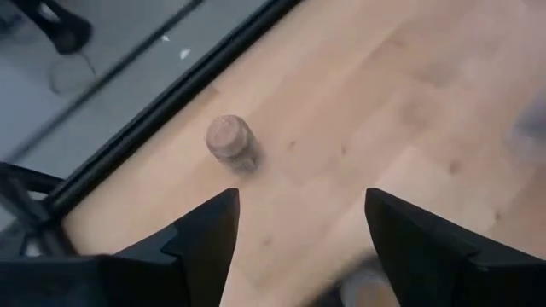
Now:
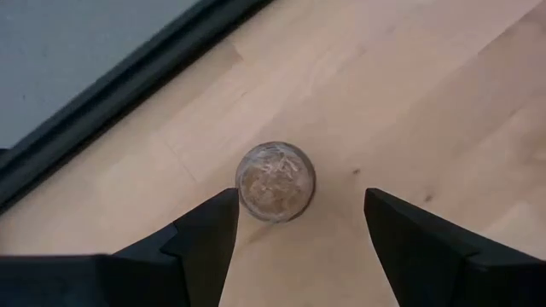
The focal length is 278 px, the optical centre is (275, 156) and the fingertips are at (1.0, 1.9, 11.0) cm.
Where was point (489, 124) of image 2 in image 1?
[377, 101]
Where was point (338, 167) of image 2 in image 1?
[280, 142]
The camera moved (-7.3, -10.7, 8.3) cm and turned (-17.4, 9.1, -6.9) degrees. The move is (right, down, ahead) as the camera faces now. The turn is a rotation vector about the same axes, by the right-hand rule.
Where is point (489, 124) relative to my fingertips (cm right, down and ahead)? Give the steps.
In image 1: (377, 101)
Lens distortion: small
With the camera's turn undone = (377, 101) rotated by (17.4, -9.1, 6.9) degrees = (348, 21)
Disparity in x = 348 − 489 = -141 px
Pixels from centre = 348 − 275 = 73 px
Depth = (focal length × move right − pixels from centre × move ahead) ÷ disparity = (278 × (-7.3) − 73 × 8.3) ÷ (-141) = (-2029.4 − 605.9) ÷ (-141) = -2635.3 ÷ (-141) = 18.7 cm
Right of the camera ≈ 14.6 cm
Down from the camera ≈ -2.2 cm
From the fingertips = (right, down, depth) − fingertips = (14.6, -2.2, 18.7) − (1.0, 1.9, 11.0) = (13.6, -4.1, 7.7) cm
Would the fingertips close on that exact spot? no
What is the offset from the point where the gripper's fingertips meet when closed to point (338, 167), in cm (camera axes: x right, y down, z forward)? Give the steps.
In image 1: (280, 142)
Lens distortion: small
With the camera's turn undone = (280, 142) rotated by (17.4, -9.1, 6.9) degrees = (241, 51)
Disparity in y = 51 − 167 = -116 px
Pixels from centre = 51 − 156 = -105 px
Depth = (focal length × move down − pixels from centre × move ahead) ÷ disparity = (278 × (-10.7) − (-105) × 8.3) ÷ (-116) = (-2974.6 − (-871.5)) ÷ (-116) = -2103.1 ÷ (-116) = 18.1 cm
Right of the camera = (x − centre x) × depth ÷ focal length = (338 − 275) × 18.1 ÷ 278 = 4.1 cm
Down from the camera = (y − centre y) × depth ÷ focal length = (167 − 156) × 18.1 ÷ 278 = 0.7 cm
From the fingertips = (right, down, depth) − fingertips = (4.1, 0.7, 18.1) − (1.0, 1.9, 11.0) = (3.1, -1.2, 7.1) cm
Would the fingertips close on that exact spot? no
